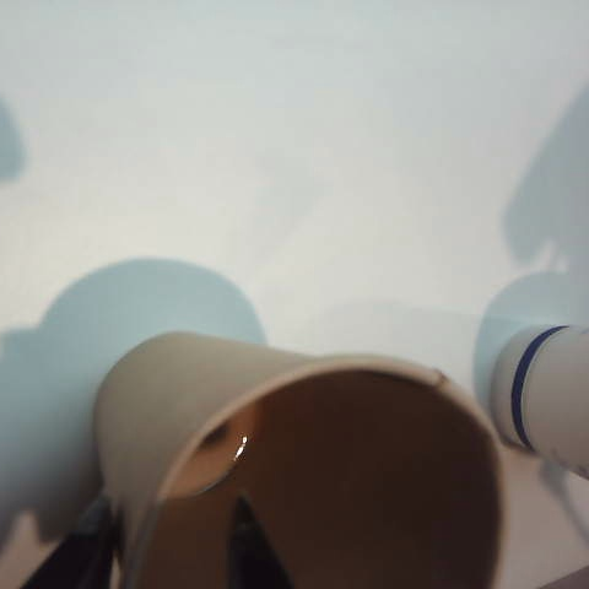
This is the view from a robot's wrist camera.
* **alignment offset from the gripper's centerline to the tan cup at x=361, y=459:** right by 44 mm, down by 28 mm
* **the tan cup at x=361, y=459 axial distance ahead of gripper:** 42 mm
